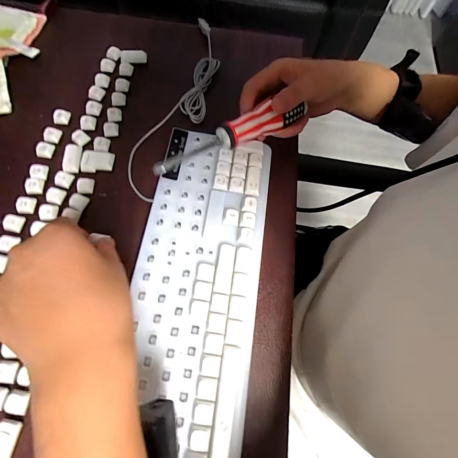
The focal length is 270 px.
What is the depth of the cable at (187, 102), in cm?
35.9
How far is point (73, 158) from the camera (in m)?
0.33
